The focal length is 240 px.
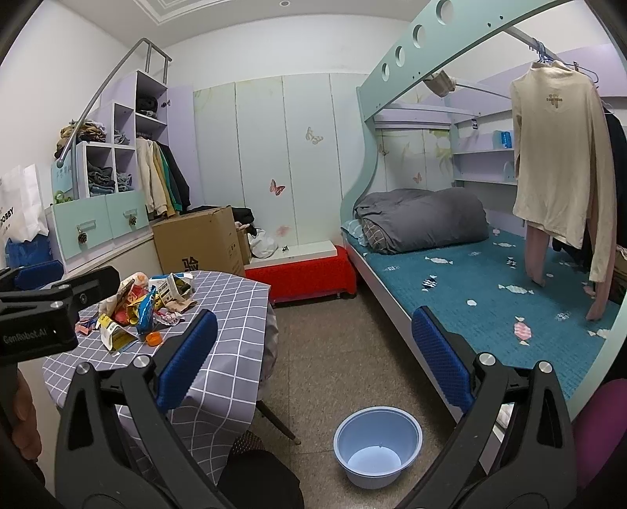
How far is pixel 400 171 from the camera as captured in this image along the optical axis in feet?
6.337

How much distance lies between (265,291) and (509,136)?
6.038 feet

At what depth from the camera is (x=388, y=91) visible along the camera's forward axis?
120.1 cm

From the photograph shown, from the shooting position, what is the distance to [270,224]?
6.404 ft

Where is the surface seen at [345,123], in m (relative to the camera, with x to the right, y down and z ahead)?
(0.244, -0.969, 1.805)

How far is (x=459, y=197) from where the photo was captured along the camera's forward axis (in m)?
1.374

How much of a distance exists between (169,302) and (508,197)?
204.1 centimetres

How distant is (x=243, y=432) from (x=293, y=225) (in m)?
1.767

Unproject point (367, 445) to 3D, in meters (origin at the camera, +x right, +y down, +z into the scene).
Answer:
(0.184, 0.722, 0.612)

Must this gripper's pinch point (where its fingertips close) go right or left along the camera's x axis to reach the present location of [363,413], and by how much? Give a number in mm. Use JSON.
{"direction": "right", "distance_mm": 144}

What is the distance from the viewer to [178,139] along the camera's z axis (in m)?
1.613

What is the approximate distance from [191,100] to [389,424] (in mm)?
2366

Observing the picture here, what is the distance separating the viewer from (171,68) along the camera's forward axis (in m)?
1.504

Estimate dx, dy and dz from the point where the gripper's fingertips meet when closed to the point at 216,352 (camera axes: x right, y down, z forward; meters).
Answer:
(-0.145, 0.125, 0.174)

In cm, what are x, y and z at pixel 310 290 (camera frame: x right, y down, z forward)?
(-3.7, 35.3, 173.3)

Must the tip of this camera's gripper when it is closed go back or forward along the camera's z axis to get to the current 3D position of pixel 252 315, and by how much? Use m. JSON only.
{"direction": "forward", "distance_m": 0.273}

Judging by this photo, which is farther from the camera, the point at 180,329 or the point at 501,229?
the point at 501,229

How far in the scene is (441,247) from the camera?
4.509 ft

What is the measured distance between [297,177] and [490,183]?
1610 mm

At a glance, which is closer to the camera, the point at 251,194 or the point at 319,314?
the point at 319,314

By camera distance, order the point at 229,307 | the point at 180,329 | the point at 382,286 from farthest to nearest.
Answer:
the point at 382,286 → the point at 229,307 → the point at 180,329

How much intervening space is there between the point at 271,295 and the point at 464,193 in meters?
1.546

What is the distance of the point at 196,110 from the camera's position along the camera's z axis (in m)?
1.647

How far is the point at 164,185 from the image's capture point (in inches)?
53.08

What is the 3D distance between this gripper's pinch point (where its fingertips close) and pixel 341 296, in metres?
1.772

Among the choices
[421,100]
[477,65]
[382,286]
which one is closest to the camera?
[382,286]

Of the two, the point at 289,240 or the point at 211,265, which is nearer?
the point at 211,265
